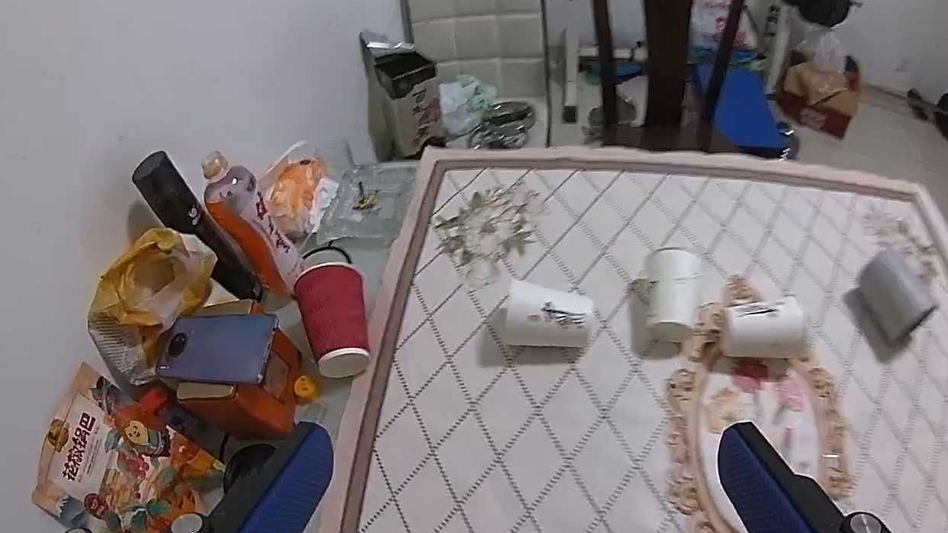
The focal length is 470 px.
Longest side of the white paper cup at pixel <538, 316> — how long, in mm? around 96 mm
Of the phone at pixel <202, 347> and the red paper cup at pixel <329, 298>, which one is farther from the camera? the red paper cup
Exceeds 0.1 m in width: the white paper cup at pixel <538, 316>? no
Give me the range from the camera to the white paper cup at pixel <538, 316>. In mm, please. Close to 475 mm.
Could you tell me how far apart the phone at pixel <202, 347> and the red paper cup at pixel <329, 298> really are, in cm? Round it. Close to 16 cm.
